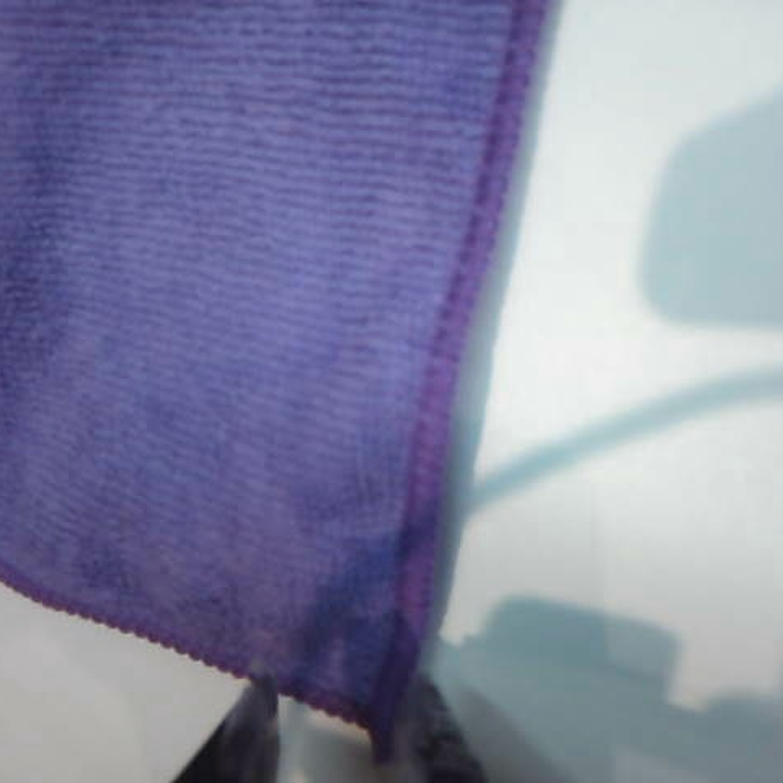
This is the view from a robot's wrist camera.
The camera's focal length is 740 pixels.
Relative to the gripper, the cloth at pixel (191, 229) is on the left.
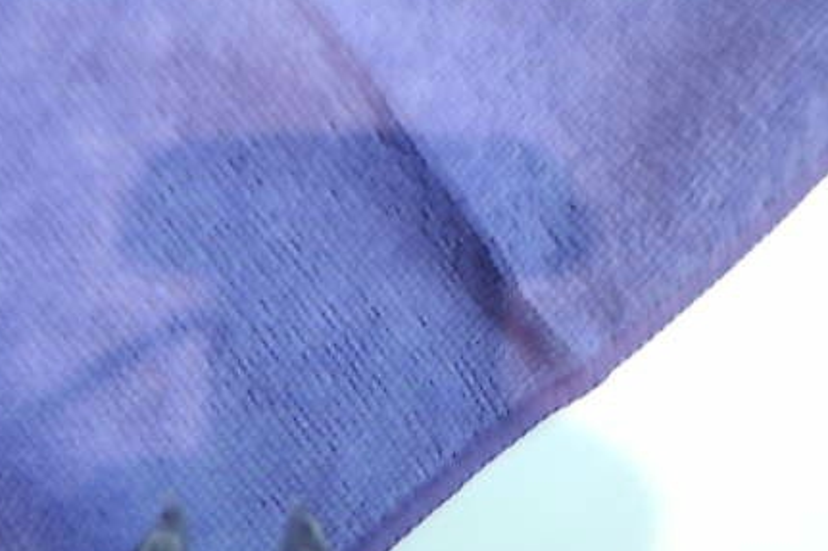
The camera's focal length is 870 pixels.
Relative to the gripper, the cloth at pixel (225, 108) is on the left.
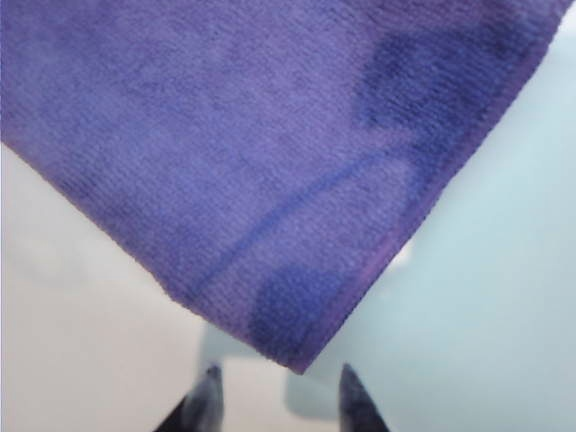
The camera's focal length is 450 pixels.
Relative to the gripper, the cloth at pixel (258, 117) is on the left.
